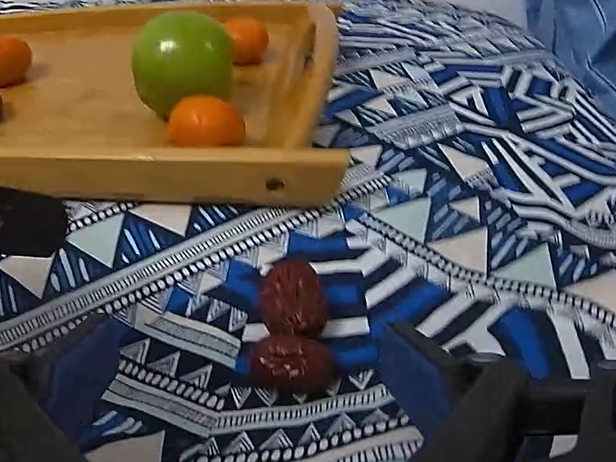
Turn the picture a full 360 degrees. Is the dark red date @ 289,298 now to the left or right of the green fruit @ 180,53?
right
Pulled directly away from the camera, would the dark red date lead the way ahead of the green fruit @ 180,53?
no
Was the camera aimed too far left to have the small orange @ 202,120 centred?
no
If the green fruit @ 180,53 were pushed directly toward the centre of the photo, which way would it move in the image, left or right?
right
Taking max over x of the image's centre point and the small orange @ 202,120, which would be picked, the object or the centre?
the centre
